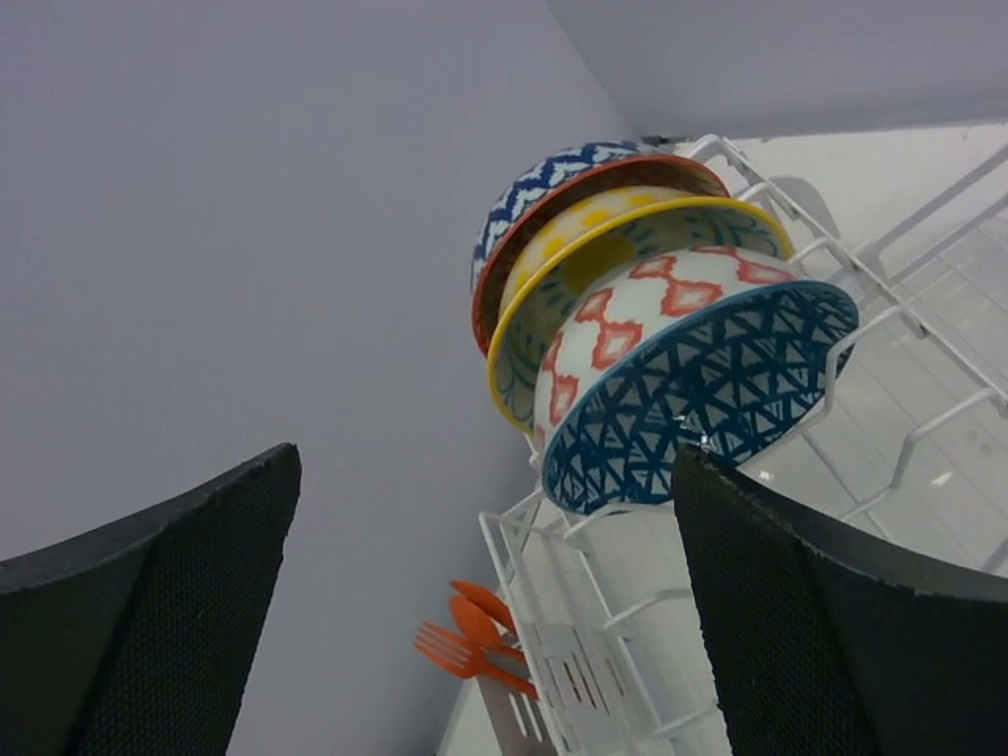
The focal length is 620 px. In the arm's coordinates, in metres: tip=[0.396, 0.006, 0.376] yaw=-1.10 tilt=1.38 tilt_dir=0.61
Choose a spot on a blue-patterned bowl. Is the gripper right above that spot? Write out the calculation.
Blue-patterned bowl: pixel (701, 394)
Spot straight below the gripper: (810, 625)
Gap right in the picture: about 0.020 m (measured in the arm's xy plane; from this camera angle, the point appears left of the landing spot)
Gap up in the picture: about 0.071 m
Picture right, in the arm's axes = (cos(yaw), sin(yaw)) = (cos(-1.10), sin(-1.10)) = (0.454, -0.891)
Picture up, in the arm's axes = (-sin(yaw), cos(yaw)) = (0.891, 0.454)
Move = gap right * picture right + gap up * picture up = 0.020 * (0.454, -0.891) + 0.071 * (0.891, 0.454) = (0.072, 0.014) m
Goal = tip + move = (0.396, 0.006) + (0.072, 0.014) = (0.468, 0.020) m
Length of the move = sqrt(0.072^2 + 0.014^2) = 0.073 m
Lined up (within 0.02 m)? 0.073 >= 0.02, so no
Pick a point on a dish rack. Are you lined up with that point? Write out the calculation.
Dish rack: pixel (607, 630)
Spot straight below the gripper: (810, 625)
Gap right in the picture: about -0.144 m
Gap up in the picture: about 0.006 m
Picture right, in the arm's axes = (cos(yaw), sin(yaw)) = (cos(-1.10), sin(-1.10)) = (0.454, -0.891)
Picture up, in the arm's axes = (-sin(yaw), cos(yaw)) = (0.891, 0.454)
Move = gap right * picture right + gap up * picture up = -0.144 * (0.454, -0.891) + 0.006 * (0.891, 0.454) = (-0.060, 0.131) m
Goal = tip + move = (0.396, 0.006) + (-0.060, 0.131) = (0.336, 0.137) m
Length of the move = sqrt((-0.060)^2 + 0.131^2) = 0.144 m
Lined up (within 0.02 m)? 0.144 >= 0.02, so no
